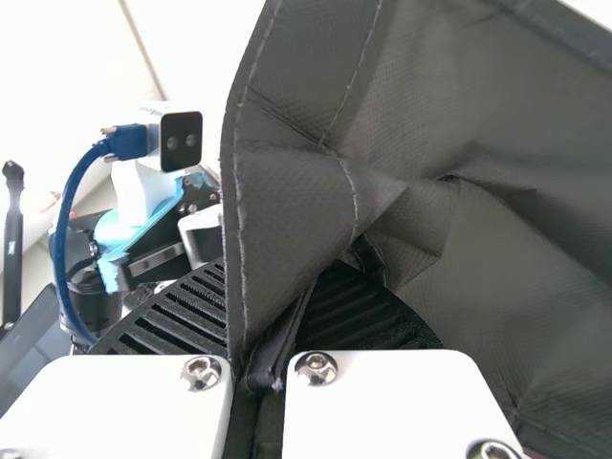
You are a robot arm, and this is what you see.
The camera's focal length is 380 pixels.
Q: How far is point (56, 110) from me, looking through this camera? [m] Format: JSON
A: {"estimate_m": 2.97}
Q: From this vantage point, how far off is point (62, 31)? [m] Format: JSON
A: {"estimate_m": 3.05}
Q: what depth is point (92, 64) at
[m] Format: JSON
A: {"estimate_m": 3.23}
